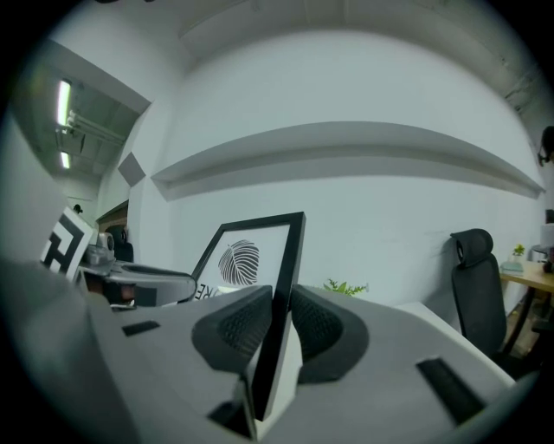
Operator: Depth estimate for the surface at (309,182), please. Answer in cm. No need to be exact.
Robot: 56
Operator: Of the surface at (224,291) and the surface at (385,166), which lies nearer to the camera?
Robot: surface at (224,291)
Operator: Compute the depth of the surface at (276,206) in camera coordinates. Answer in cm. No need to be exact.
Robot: 59
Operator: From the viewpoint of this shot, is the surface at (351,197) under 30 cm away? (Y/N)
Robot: N.
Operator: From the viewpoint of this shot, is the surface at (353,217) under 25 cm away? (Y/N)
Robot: N.
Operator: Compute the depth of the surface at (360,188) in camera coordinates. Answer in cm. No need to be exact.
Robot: 51
